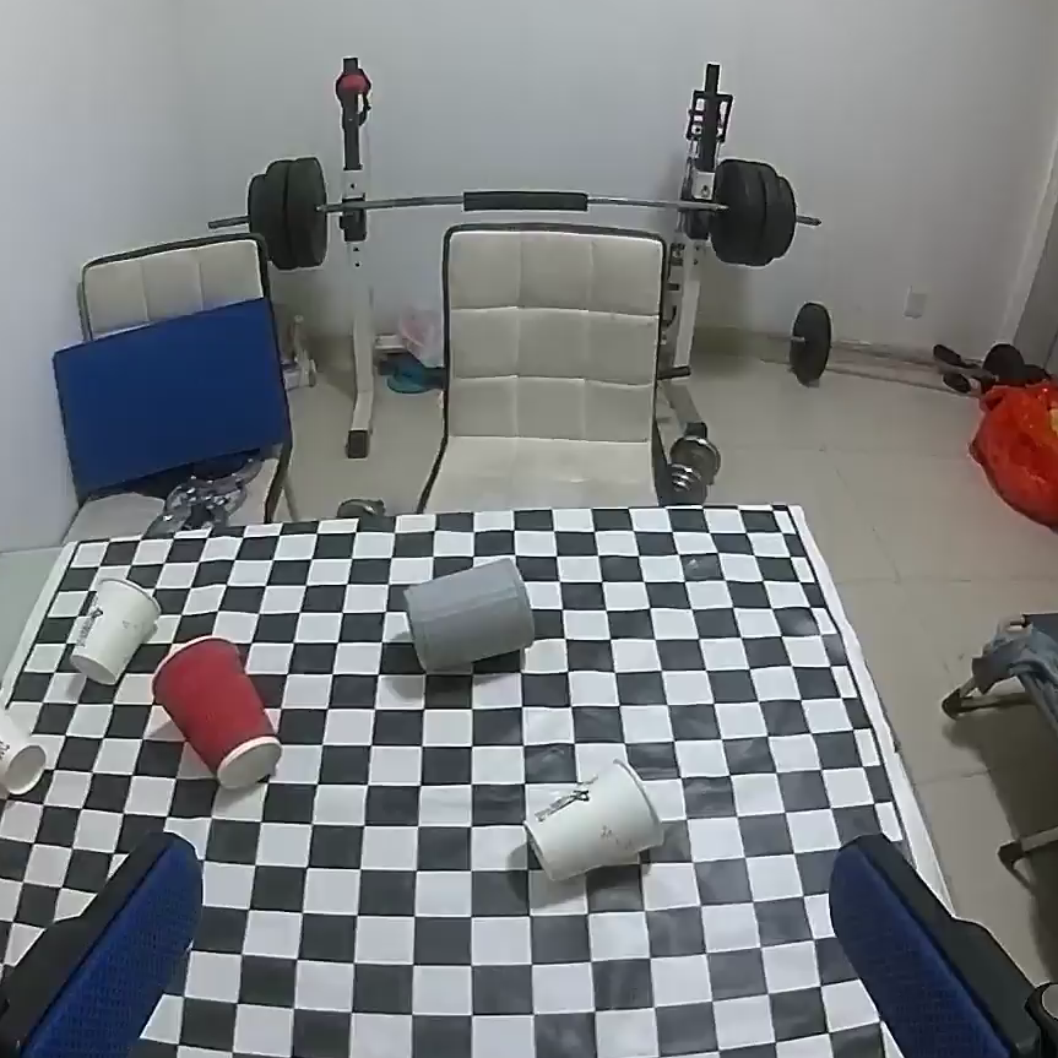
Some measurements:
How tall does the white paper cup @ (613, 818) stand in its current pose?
~70 millimeters.
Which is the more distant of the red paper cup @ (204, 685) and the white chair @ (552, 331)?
The white chair.
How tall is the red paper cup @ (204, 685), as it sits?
~85 millimeters.
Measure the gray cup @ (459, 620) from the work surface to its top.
~82 millimeters.
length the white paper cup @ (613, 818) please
~93 millimeters.
